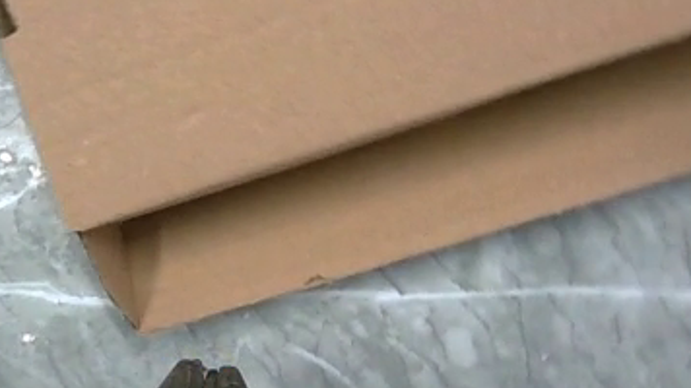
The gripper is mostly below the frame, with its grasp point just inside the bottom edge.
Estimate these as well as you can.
the cardboard at x=311, y=53 range from camera	139 millimetres
the cardboard at x=311, y=53 lateral side vs the fingertips	right
